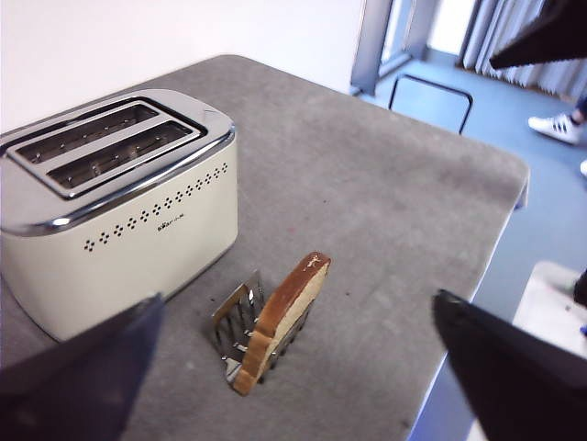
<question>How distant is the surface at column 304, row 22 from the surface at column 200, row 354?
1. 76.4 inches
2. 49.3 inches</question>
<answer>2.</answer>
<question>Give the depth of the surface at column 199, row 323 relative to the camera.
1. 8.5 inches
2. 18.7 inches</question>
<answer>2.</answer>
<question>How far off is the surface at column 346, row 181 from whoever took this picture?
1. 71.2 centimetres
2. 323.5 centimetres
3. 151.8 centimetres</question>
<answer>1.</answer>
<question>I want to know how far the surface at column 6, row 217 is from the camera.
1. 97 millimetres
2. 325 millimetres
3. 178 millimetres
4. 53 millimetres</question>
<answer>2.</answer>
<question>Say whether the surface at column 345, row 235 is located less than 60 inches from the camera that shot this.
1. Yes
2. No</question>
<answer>1.</answer>
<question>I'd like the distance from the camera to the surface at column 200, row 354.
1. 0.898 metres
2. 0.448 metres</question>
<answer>2.</answer>
